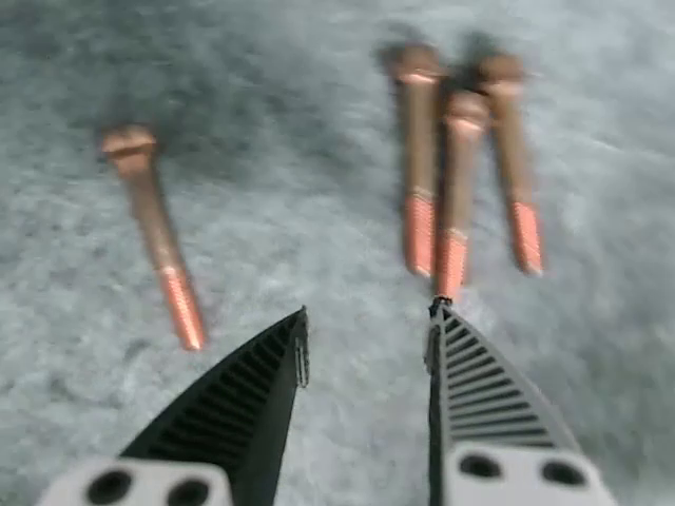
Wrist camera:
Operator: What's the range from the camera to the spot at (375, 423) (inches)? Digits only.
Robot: 7.1
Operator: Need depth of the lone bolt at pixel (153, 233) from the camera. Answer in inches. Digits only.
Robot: 6.0
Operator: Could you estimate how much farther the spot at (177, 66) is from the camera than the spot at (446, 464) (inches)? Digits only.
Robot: 3.3
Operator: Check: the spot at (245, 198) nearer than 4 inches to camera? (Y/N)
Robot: N.
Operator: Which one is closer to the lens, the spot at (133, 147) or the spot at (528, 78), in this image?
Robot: spot at (133, 147)
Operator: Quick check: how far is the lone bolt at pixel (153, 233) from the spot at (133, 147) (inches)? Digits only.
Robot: 1.1
